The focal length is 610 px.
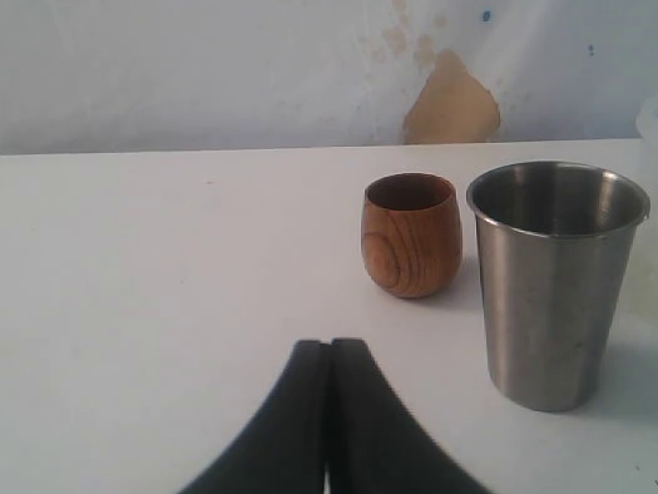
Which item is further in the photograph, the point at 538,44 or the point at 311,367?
the point at 538,44

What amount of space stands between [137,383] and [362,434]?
1.115 feet

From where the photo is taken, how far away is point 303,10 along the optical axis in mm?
677

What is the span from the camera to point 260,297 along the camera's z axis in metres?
0.47

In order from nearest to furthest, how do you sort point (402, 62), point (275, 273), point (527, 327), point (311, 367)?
point (311, 367) < point (527, 327) < point (275, 273) < point (402, 62)

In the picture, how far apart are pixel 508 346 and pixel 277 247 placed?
24.3 cm

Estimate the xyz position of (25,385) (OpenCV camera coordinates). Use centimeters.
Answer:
(-19.4, 8.8, 40.1)

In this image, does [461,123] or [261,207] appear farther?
[461,123]

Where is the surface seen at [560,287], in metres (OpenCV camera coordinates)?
(0.108, 0.019, 0.294)

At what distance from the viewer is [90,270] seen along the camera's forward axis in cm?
51.8

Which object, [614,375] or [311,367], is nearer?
[311,367]

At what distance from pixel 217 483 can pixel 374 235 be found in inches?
13.73

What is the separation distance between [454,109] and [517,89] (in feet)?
0.24

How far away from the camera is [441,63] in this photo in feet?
2.28

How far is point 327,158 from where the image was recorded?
700 mm

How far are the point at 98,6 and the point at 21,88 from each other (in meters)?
0.16

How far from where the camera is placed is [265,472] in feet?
0.24

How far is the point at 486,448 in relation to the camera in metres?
0.33

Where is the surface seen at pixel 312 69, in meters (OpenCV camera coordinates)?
(-0.019, -0.209, 0.714)

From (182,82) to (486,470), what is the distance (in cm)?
58.1

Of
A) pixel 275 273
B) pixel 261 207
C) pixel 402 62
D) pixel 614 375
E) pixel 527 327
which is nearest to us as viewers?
pixel 527 327

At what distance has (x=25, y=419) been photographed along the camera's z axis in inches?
14.75

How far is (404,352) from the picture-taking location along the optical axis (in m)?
0.40
